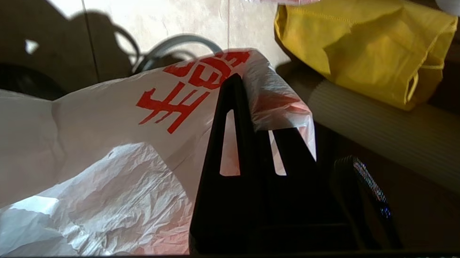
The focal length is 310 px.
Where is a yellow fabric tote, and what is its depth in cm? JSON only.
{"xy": [368, 46], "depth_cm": 63.8}
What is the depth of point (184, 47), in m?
0.62
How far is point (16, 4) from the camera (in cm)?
41.7
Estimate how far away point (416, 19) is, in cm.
55.6
